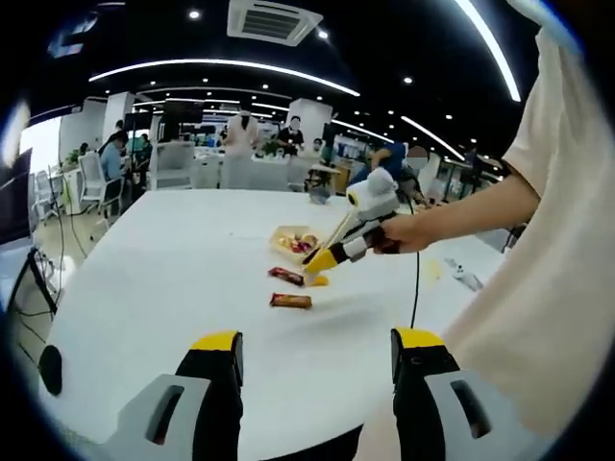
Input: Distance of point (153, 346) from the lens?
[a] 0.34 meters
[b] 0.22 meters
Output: [b]
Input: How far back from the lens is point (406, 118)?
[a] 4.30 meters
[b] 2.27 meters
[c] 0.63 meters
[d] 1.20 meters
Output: [a]
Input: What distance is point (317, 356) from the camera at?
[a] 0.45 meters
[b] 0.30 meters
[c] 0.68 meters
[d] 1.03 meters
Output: [b]
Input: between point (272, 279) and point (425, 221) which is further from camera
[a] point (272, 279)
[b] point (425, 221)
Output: [a]
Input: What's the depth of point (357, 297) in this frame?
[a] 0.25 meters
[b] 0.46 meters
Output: [b]
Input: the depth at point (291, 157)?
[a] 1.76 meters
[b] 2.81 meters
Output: [b]
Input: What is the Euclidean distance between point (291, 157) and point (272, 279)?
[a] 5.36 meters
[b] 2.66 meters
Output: [b]
